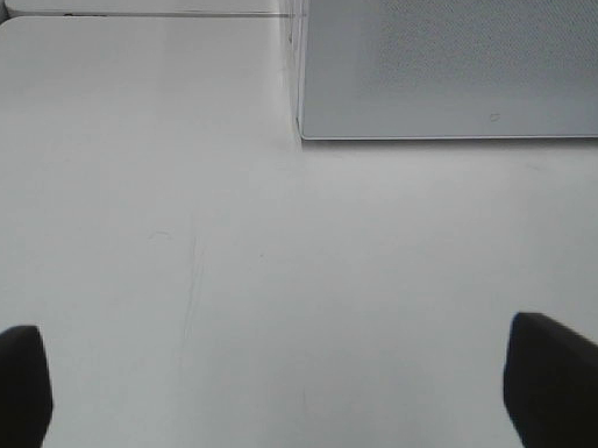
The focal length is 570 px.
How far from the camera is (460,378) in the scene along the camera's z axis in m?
0.40

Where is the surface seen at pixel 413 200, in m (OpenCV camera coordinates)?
(0.101, -0.021, 0.508)

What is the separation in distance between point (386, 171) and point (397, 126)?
0.141ft

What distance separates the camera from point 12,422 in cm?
10.4

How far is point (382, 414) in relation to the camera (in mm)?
380

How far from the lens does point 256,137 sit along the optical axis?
56.4 cm

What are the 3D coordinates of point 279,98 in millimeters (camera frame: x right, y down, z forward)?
(-20, -133, 607)

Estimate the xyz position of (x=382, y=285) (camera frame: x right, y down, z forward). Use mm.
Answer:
(65, 48, 449)

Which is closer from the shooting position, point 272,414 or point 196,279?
point 272,414

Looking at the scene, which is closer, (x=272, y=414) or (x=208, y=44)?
(x=272, y=414)

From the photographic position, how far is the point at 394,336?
41.9 centimetres

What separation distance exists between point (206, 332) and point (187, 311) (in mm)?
24

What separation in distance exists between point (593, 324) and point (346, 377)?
0.19m

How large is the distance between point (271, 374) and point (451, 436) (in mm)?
123

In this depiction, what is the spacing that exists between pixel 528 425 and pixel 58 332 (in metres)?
0.37

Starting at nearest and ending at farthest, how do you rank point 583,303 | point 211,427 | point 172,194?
point 211,427
point 583,303
point 172,194

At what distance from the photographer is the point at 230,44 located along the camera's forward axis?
674 millimetres

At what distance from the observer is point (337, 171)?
532 millimetres

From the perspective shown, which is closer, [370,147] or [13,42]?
[370,147]

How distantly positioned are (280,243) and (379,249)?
81 millimetres

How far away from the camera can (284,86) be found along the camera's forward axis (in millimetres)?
620

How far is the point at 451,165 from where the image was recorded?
540 mm

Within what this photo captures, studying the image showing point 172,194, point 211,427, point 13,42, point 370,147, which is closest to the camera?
point 211,427
